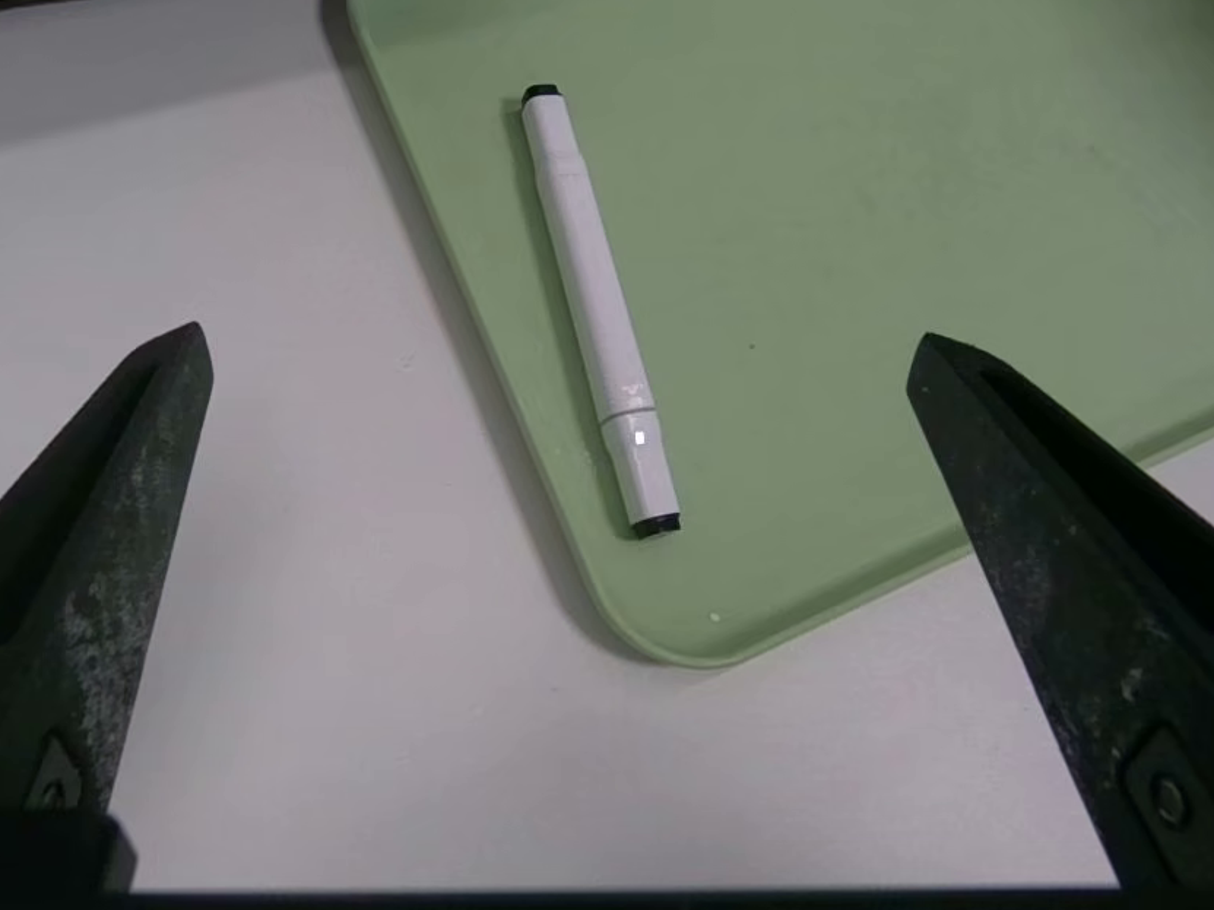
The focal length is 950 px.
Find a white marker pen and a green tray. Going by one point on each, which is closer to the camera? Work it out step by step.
White marker pen: at (586, 265), depth ≈ 29.6 cm
Green tray: at (950, 116), depth ≈ 36.3 cm
Compare the depths: 29.6 < 36.3
Answer: white marker pen
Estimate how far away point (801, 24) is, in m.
0.36
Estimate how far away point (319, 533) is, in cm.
26.8
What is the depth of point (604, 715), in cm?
26.7
